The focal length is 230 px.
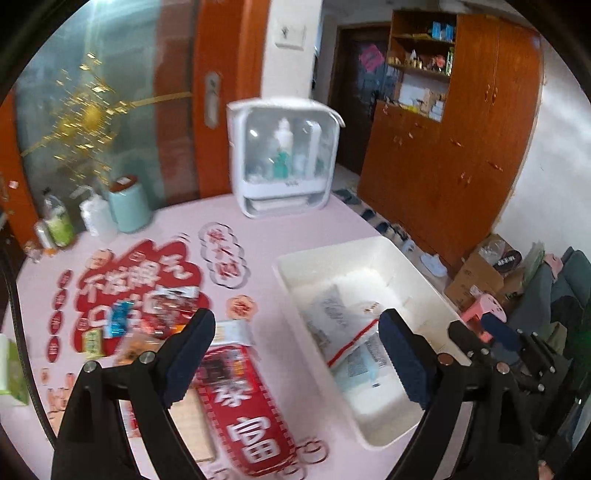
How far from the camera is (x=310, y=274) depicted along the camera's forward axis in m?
0.423

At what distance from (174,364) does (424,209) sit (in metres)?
1.977

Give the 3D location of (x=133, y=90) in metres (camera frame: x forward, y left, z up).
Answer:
(0.371, 0.425, 0.423)

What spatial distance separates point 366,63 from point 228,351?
3.211 meters

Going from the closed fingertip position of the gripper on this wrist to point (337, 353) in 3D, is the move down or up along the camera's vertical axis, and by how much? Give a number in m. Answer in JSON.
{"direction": "down", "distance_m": 0.106}

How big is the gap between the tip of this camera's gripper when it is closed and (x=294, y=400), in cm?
23.3

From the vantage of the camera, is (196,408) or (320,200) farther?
(320,200)

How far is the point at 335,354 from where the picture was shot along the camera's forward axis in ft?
0.932

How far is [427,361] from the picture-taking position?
0.071 meters

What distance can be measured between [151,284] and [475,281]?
1.701 metres

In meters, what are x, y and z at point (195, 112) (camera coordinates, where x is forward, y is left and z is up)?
(0.499, 0.270, 0.378)

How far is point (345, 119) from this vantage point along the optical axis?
2.730 m

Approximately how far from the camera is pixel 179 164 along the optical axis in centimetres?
58.6

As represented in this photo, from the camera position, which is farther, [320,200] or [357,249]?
[320,200]

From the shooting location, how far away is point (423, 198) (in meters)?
1.633

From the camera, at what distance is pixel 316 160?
0.543 meters

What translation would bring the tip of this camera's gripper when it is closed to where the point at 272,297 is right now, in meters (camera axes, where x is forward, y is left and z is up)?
(0.284, 0.040, -0.052)

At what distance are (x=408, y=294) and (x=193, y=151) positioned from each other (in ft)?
2.176

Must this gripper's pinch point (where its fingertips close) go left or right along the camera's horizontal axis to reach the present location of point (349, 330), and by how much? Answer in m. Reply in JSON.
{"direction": "right", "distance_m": 0.076}

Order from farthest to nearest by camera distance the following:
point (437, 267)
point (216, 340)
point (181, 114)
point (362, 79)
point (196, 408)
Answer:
point (362, 79) > point (437, 267) > point (181, 114) > point (216, 340) > point (196, 408)

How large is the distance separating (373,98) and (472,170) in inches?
66.38

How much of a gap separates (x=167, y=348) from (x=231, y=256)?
1.369 feet

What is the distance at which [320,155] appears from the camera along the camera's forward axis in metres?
0.540

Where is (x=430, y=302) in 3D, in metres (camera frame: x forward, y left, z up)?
(0.350, -0.245, -0.094)

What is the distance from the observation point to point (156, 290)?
1.275 ft

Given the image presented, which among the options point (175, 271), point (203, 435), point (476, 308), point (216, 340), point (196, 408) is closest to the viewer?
point (203, 435)
